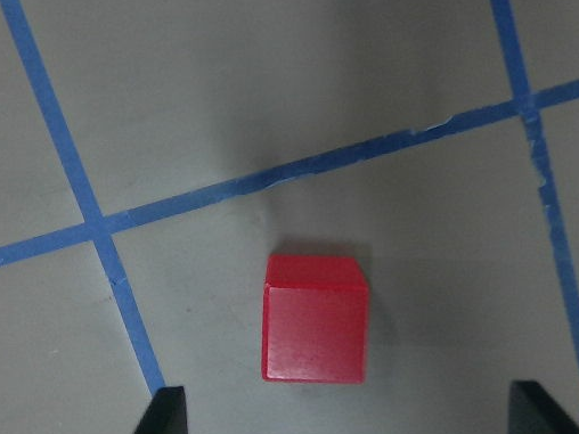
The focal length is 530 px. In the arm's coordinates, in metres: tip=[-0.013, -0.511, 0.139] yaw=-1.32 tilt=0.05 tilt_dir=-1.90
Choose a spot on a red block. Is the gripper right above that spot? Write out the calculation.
Red block: pixel (316, 318)
Going straight down, the gripper lands at: (325, 311)
Gap right in the picture ~ -0.004 m
Gap up in the picture ~ -0.004 m
Picture right, in the arm's axes = (cos(yaw), sin(yaw)) = (cos(-1.32), sin(-1.32)) = (0.248, -0.969)
Picture up, in the arm's axes = (-sin(yaw), cos(yaw)) = (0.969, 0.248)
Move = gap right * picture right + gap up * picture up = -0.004 * (0.248, -0.969) + (-0.004) * (0.969, 0.248) = (-0.005, 0.003) m
New position = tip + move = (-0.013, -0.511) + (-0.005, 0.003) = (-0.018, -0.508) m
Distance to move = sqrt((-0.005)**2 + 0.003**2) = 0.006 m
Lined up (within 0.02 m)? 0.006 < 0.02, so yes
